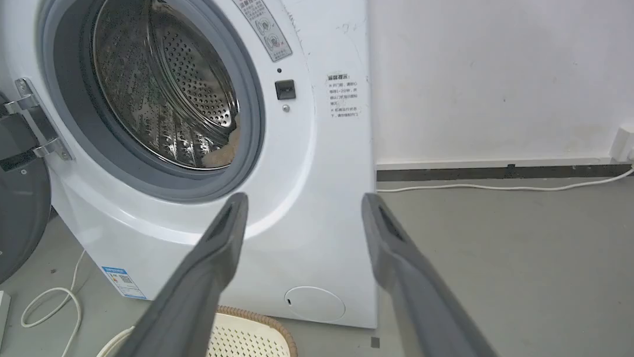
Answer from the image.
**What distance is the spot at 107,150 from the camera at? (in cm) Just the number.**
45.1

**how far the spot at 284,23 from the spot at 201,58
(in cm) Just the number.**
47.8

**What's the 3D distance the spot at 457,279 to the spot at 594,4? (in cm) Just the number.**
68.5

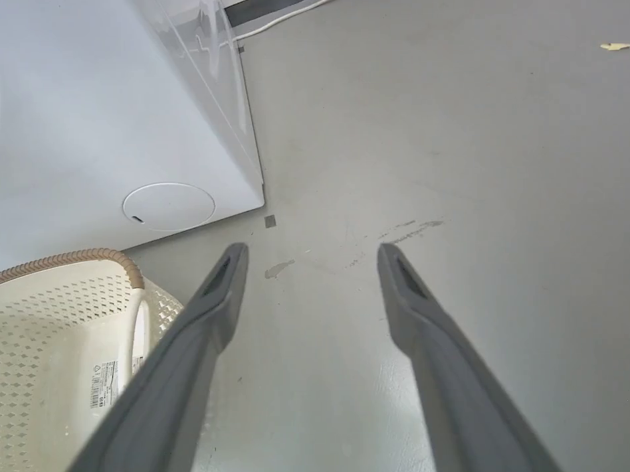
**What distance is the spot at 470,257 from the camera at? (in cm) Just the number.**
41.2

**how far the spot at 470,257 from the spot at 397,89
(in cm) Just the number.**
31.5

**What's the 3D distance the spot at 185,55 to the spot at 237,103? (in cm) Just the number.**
21.0

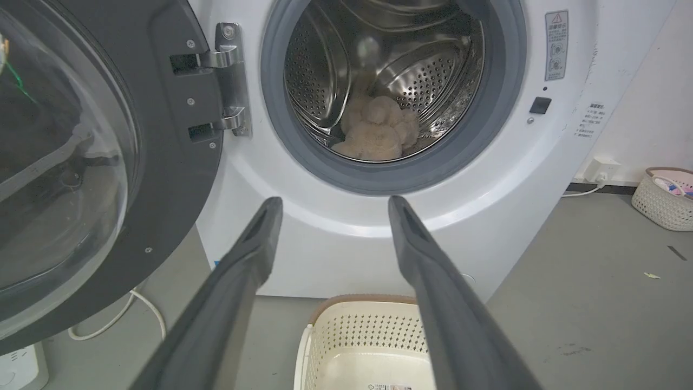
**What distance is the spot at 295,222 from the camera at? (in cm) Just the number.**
45.3

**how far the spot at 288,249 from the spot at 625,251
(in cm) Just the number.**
106.9

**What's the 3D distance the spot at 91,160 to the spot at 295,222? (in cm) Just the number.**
29.3

